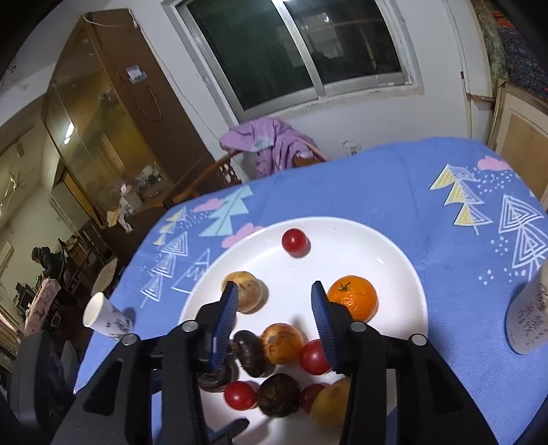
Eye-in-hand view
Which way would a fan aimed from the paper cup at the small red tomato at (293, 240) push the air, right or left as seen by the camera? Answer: right
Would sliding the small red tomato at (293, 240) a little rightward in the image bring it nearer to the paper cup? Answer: no
